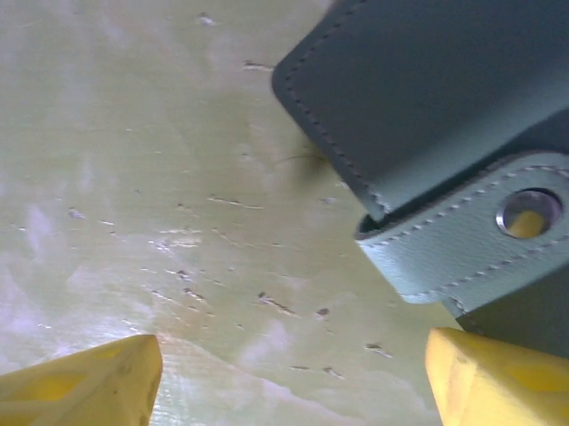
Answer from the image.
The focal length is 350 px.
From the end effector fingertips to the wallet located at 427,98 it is 2.7 inches.
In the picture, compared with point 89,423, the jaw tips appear higher.
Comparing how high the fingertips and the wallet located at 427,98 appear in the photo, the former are lower.
